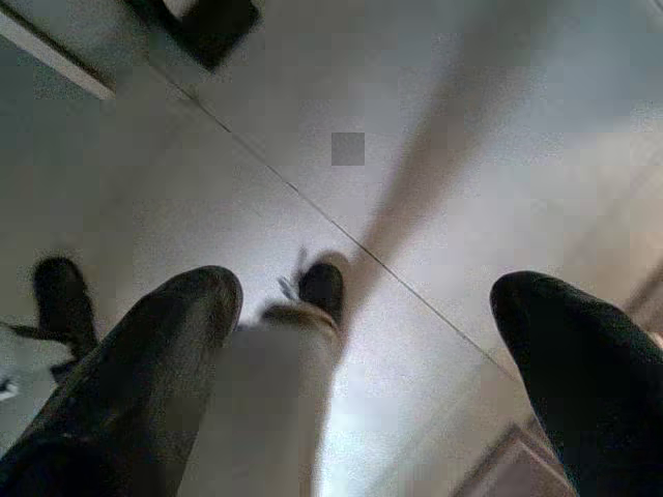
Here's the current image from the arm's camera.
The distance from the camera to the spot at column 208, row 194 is 621 mm.
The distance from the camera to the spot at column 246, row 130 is 619 mm.
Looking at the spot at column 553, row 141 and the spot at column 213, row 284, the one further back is the spot at column 553, row 141.
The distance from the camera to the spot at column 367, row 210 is 620 mm.
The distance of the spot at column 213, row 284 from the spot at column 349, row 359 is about 562 mm.
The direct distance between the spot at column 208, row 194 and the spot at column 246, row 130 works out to 108 mm.
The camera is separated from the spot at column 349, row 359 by 626 mm.
